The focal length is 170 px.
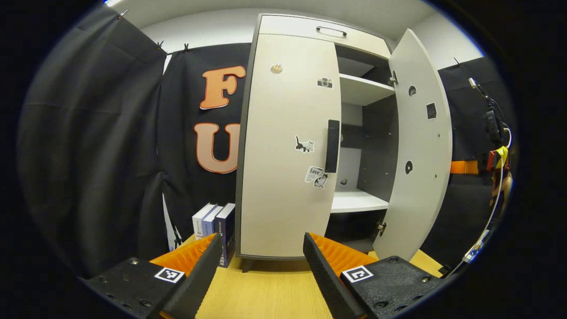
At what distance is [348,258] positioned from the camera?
0.320 feet

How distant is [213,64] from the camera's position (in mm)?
935

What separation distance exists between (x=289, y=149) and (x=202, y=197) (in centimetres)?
86.9

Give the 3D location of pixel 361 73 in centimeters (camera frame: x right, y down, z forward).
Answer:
(41.1, -47.9, 67.3)

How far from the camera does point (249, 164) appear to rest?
0.451m

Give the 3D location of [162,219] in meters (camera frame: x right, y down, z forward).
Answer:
(-0.835, 0.494, 0.879)

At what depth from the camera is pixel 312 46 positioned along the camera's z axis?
1.406ft

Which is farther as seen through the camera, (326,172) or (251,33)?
(251,33)

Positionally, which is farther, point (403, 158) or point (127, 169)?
point (127, 169)

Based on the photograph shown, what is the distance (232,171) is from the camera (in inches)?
40.00

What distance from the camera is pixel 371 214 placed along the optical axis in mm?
647

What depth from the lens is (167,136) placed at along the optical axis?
0.919 m

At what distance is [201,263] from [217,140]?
988 mm

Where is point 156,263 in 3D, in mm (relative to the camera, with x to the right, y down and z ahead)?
(-81, 82, 64)

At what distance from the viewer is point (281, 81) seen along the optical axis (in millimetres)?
431

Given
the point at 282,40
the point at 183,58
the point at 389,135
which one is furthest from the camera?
the point at 183,58

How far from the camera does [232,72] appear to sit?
0.949 meters

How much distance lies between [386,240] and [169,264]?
26.69 inches

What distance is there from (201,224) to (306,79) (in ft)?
2.113

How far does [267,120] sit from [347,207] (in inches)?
16.01

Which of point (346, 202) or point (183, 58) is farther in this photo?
point (183, 58)

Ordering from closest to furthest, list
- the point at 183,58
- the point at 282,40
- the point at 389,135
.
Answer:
1. the point at 282,40
2. the point at 389,135
3. the point at 183,58

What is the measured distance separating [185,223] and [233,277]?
2.546ft
